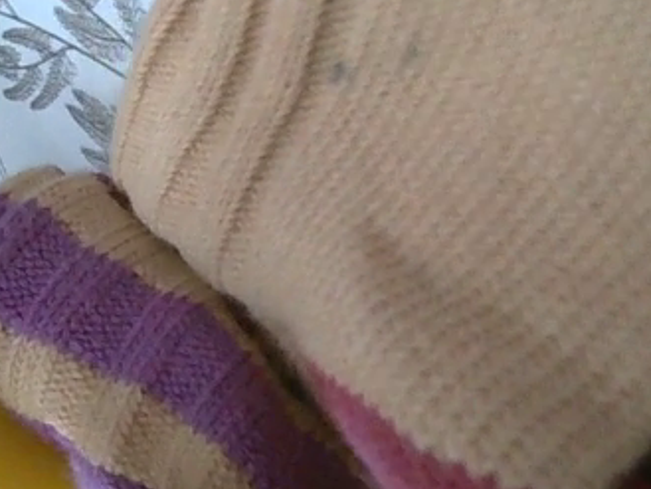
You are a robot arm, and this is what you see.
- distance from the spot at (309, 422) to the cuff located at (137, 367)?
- 0.022 m
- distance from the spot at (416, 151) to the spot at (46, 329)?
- 0.052 m
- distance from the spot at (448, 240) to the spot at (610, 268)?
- 0.015 m
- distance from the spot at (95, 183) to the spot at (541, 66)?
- 0.065 m
